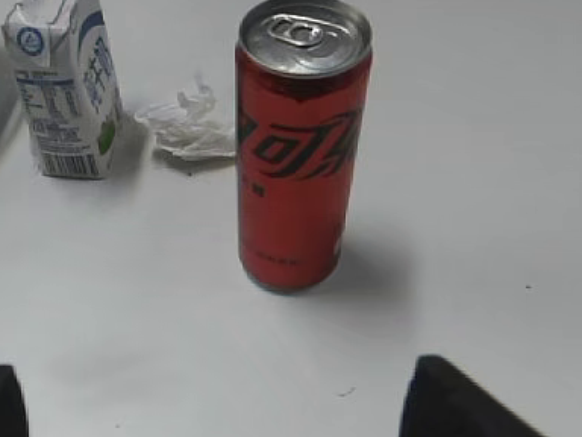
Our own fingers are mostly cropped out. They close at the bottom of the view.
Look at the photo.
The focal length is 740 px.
To line up with the milk carton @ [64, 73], the gripper must shift left.
To reach the cola, the hand has to go right.
Depth-wise, along the approach, the milk carton lies in front of the fingers by thirty centimetres.
The estimated depth of the cola from the camera is thirty-one centimetres.
